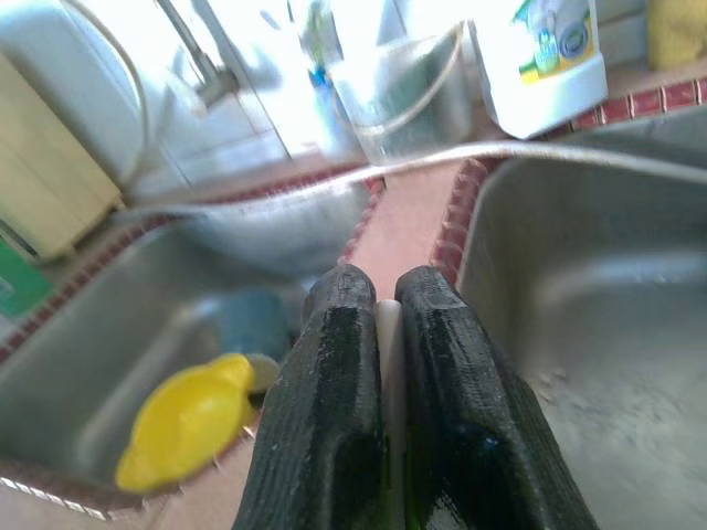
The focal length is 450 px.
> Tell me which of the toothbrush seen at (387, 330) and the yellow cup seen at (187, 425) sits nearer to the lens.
toothbrush
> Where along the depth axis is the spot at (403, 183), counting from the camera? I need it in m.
0.368
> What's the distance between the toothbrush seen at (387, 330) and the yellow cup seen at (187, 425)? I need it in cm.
39.4
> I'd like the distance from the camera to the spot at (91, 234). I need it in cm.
63.6
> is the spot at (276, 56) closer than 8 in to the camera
No
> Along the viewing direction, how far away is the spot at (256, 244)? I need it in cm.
54.8
